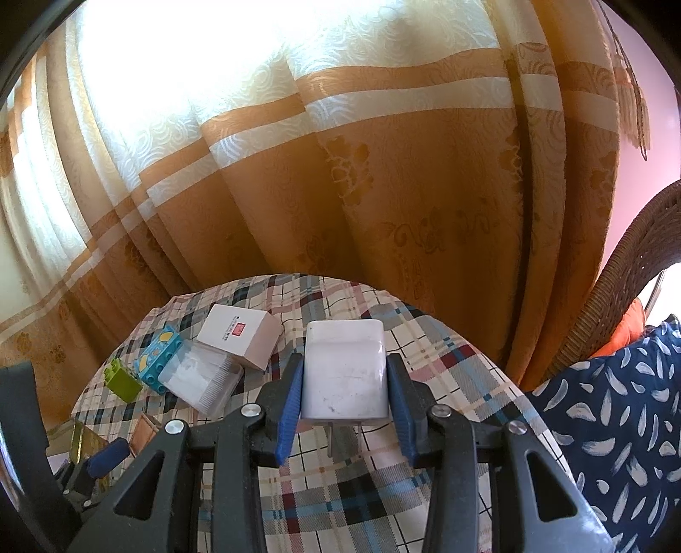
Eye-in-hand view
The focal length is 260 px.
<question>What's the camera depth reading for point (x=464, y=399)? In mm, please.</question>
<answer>118 millimetres</answer>
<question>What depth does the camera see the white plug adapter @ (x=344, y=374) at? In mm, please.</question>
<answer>107 millimetres</answer>
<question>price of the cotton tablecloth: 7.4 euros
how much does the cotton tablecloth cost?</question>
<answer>7.4 euros</answer>
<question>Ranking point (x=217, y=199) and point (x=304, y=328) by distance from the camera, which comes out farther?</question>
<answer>Point (x=217, y=199)</answer>
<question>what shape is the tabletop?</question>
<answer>it's rounded</answer>
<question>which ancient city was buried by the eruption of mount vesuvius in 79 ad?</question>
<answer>pompeii</answer>
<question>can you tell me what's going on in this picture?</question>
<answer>a black two-fingered gripper is around a white block-shaped item over a table with a checked cloth and a few small boxes, with patterned curtains behind and a wicker chair to the right.</answer>
